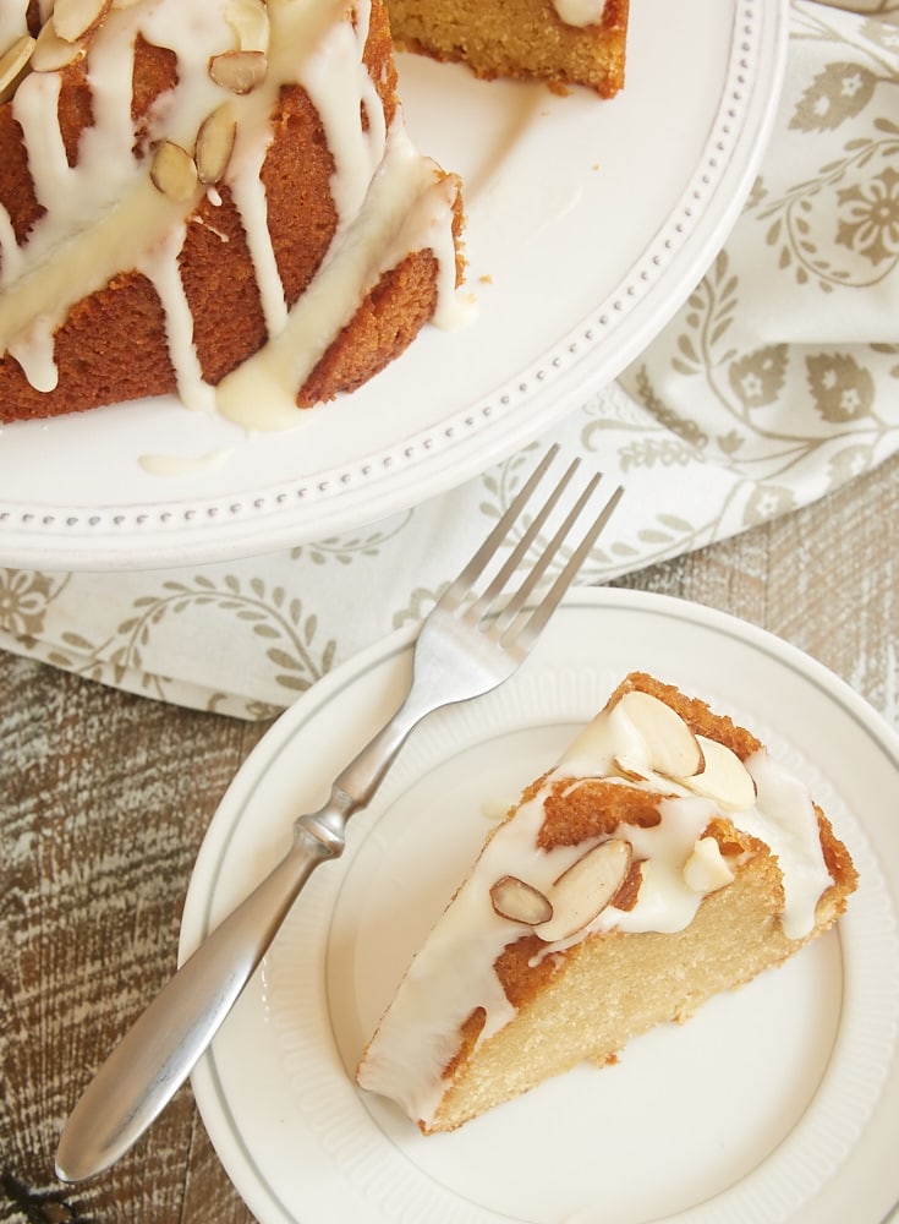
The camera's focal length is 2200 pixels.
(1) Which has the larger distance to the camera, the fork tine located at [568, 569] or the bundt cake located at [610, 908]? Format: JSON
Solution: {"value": "fork tine"}
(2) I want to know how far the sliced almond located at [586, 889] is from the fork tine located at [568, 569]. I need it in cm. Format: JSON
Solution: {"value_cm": 9.8}
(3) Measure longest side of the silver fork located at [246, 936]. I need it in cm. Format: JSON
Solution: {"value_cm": 17.8}
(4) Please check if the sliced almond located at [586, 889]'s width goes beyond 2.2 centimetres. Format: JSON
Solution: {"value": false}
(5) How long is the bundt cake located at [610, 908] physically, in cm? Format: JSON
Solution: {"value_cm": 10.3}
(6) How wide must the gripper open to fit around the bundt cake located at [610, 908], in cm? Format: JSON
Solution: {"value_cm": 5.4}
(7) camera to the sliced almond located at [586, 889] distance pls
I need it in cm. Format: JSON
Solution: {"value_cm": 42.5}
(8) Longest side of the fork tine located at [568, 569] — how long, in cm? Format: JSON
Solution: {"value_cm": 4.3}
